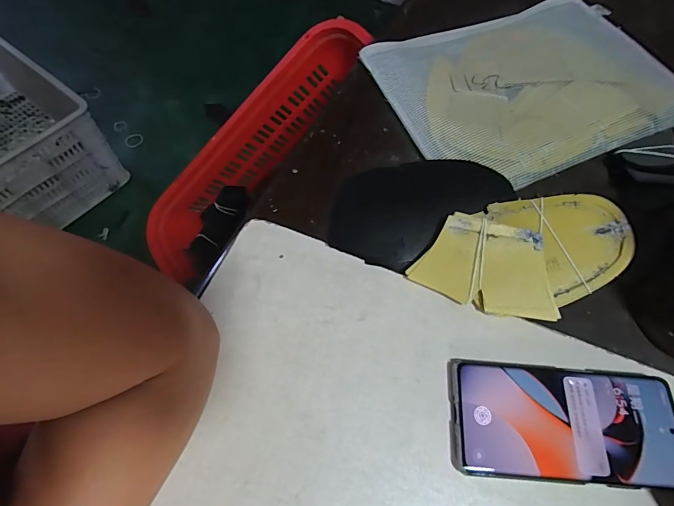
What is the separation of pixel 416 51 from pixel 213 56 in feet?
4.288

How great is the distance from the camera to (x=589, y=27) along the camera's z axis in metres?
0.460

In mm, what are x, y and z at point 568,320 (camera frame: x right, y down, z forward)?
(198, 58, 331)

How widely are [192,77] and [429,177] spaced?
1.389 m

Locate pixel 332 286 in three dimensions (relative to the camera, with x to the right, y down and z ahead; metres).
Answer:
(-0.003, 0.028, 0.334)

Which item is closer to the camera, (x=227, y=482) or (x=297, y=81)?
(x=227, y=482)

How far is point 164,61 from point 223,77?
0.716 ft

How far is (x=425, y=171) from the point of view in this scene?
0.381 m

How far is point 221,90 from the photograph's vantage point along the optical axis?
1.464m

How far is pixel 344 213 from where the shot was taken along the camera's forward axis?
36.9cm

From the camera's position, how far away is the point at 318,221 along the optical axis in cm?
36.5

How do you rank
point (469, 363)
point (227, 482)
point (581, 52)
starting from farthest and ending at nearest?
point (581, 52) > point (469, 363) > point (227, 482)

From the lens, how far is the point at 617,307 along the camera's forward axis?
34.3 cm

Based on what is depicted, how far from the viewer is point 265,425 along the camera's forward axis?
0.289 meters

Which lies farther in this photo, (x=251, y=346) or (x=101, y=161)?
(x=101, y=161)

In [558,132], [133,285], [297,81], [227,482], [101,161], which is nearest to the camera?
[133,285]

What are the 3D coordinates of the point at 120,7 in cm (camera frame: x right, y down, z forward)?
(-83.8, -95.1, 152.6)

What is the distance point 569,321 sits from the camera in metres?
0.330

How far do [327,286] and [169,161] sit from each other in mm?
1163

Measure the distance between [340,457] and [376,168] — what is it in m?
0.256

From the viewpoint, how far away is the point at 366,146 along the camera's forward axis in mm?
404

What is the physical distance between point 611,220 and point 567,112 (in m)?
0.137

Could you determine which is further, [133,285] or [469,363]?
[469,363]
